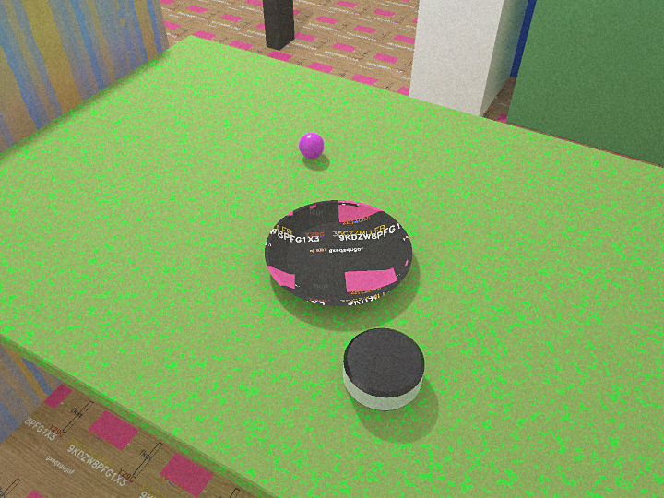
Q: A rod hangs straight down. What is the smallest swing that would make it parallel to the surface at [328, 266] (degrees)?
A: 90
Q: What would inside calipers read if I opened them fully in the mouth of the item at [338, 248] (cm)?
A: 17.8
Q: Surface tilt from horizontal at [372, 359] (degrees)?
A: 0
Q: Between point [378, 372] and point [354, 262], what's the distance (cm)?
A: 18.5
